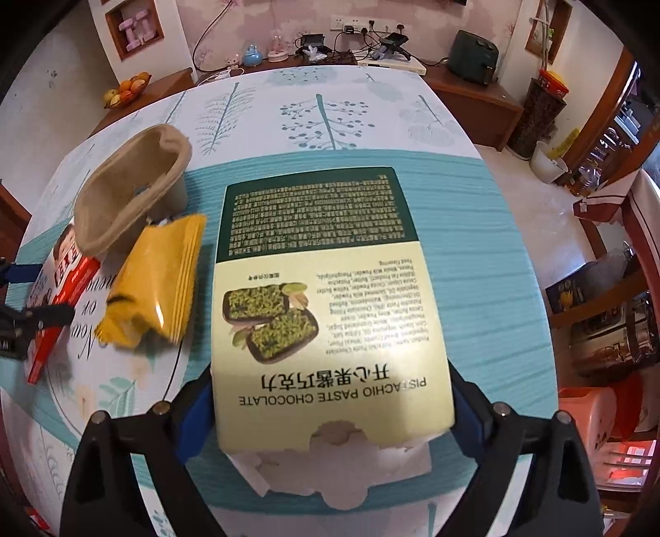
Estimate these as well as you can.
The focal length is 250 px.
[INFO] depth reading for the spot at 306,257: 0.10 m
[INFO] sensor-to-spot at 369,331 distance: 0.09 m
[INFO] the spot at 468,100 distance from viewpoint: 0.86 m
[INFO] 3D dist the spot at 193,184 to the spot at 316,102: 0.14 m
[INFO] depth at the spot at 316,102: 0.20 m
[INFO] straight-line distance the spot at 468,100 to the spot at 146,176: 1.37 m
[INFO] d(the spot at 369,331, the spot at 306,257): 0.04 m
[INFO] the spot at 193,184 z-depth: 0.16 m
